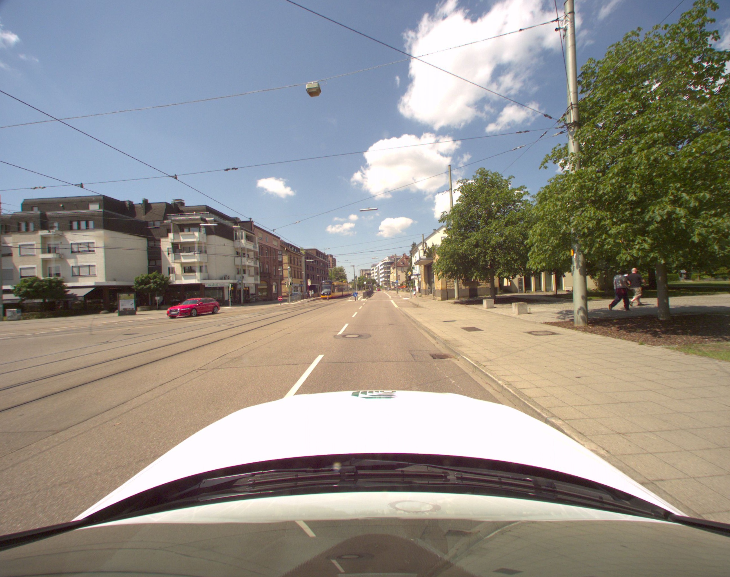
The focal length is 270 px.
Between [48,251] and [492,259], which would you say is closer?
[492,259]

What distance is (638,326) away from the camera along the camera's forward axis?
767 centimetres

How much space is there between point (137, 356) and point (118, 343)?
13.4ft

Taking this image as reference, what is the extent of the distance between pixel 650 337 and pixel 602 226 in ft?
9.31

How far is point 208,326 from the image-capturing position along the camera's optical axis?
14365mm

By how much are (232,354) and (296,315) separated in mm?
11653

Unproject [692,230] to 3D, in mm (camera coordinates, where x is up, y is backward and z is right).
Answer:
(1094, -5375, 6353)

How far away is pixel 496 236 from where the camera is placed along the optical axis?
1701 centimetres

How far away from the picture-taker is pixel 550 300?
1867 centimetres

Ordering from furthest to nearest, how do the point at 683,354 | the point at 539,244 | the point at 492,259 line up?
1. the point at 492,259
2. the point at 539,244
3. the point at 683,354

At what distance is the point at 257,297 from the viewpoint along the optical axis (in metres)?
49.9

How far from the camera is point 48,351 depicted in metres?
9.05

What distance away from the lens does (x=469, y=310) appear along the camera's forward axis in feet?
50.3

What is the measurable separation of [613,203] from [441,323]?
6.39 metres

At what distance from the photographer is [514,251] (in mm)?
16510

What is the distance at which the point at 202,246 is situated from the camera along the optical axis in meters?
38.6

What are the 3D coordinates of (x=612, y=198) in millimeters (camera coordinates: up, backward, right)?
(2228, -6962, 6184)

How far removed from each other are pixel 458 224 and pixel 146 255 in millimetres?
43016

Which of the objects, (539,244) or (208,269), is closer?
(539,244)

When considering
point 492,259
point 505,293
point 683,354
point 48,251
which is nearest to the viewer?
point 683,354

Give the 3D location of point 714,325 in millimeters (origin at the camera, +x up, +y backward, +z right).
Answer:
(-1000, -7143, 8994)

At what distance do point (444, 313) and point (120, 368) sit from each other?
13.0 meters

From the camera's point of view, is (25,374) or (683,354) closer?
(683,354)
